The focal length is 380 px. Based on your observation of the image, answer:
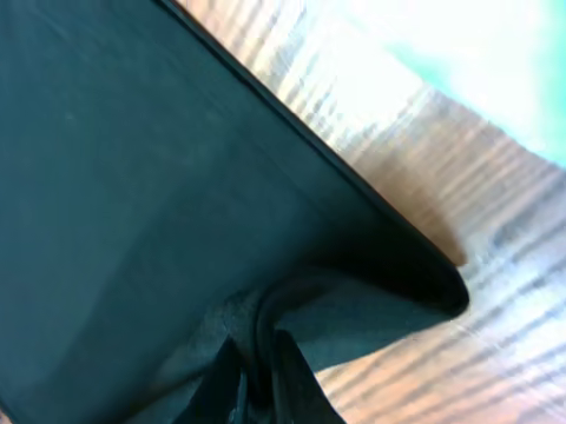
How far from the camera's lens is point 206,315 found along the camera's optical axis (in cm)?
21.4

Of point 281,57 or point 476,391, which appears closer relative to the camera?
point 281,57

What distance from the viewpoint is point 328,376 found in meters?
0.195

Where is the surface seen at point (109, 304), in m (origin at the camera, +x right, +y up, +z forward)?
(-0.121, -0.064, 0.258)

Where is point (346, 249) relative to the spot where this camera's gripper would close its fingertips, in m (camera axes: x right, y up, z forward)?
(0.032, 0.020, 0.062)

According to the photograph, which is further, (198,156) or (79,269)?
(79,269)

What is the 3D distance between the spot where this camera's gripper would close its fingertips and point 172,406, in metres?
0.225

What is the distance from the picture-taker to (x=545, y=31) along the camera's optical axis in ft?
0.272

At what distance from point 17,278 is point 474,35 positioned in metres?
0.358

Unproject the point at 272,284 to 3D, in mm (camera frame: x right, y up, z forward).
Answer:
(-5, -34, 182)

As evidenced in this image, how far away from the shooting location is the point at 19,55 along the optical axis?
188 millimetres

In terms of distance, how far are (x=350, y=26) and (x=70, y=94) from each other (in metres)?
0.143

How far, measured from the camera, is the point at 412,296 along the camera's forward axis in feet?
0.497

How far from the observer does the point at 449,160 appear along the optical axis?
0.126 m

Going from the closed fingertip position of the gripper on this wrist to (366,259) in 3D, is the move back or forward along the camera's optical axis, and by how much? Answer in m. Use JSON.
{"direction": "forward", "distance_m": 0.060}

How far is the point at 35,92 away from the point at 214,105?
0.374ft

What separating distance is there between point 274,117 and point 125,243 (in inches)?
5.03

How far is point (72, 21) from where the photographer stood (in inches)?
6.42

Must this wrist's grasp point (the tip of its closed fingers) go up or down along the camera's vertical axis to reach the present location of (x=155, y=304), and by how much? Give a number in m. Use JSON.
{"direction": "down", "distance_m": 0.023}

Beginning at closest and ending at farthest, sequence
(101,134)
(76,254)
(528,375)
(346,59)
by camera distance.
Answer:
(346,59), (528,375), (101,134), (76,254)

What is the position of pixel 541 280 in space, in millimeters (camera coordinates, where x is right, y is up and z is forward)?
(85, -23, 131)

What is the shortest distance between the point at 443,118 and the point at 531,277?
6.1 centimetres

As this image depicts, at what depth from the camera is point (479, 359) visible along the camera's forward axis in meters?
0.154

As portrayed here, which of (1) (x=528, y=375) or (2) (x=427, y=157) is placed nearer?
(2) (x=427, y=157)

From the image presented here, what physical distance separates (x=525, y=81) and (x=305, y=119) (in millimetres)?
69

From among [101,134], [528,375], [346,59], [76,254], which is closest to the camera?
[346,59]

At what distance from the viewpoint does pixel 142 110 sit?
16.9 centimetres
